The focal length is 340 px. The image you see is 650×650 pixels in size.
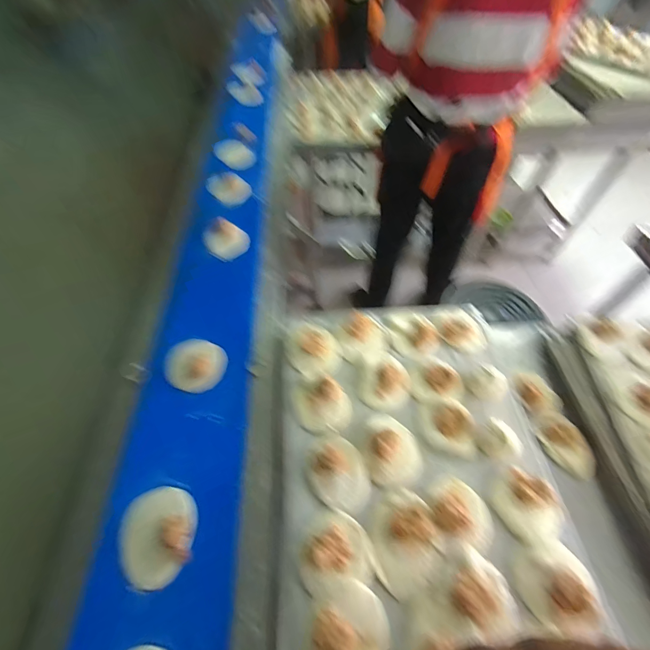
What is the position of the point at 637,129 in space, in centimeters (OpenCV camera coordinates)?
(129.4, -80.8, 141.1)

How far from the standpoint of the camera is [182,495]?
511 mm

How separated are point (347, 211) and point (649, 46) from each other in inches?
58.33

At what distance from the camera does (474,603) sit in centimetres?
41.1

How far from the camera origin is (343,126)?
1313 millimetres

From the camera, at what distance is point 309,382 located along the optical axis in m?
0.571

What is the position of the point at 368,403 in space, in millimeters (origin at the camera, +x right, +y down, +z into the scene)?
(74, 134, 583)

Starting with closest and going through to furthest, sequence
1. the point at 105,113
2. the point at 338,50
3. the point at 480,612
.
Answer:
the point at 480,612, the point at 105,113, the point at 338,50

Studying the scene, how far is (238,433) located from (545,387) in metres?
0.622

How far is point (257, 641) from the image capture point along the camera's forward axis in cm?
43.6

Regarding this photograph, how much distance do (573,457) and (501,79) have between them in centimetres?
86.5

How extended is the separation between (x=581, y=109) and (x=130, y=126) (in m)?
1.624

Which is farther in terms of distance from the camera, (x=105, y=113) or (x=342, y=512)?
(x=105, y=113)

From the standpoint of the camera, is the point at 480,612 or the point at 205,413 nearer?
the point at 480,612

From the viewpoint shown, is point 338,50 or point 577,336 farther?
point 338,50

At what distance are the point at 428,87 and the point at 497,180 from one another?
479mm

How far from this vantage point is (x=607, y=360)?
687 millimetres

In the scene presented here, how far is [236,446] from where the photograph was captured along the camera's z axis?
60.2 cm

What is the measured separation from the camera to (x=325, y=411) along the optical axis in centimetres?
56.0

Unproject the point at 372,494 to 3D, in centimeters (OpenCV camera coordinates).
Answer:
(7.0, 24.9, 50.1)

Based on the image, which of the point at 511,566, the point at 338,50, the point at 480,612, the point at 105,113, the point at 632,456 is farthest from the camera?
the point at 338,50

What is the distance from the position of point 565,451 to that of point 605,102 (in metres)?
1.302

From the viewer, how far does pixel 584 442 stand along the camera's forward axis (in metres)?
0.624
